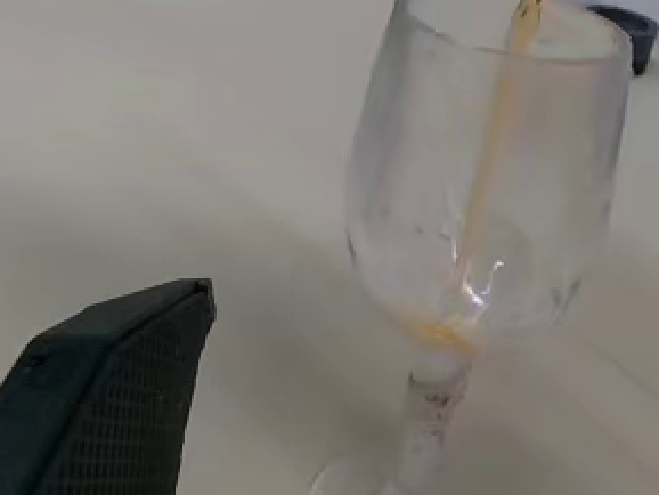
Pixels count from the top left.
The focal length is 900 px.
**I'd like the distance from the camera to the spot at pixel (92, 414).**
7.3 centimetres

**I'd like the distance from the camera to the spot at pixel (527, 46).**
21.4 centimetres

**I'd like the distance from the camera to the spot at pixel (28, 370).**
7.7 centimetres

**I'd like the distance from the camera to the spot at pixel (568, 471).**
33.3 centimetres

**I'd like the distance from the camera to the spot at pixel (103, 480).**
7.4 centimetres

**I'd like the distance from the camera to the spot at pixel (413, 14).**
21.5 centimetres

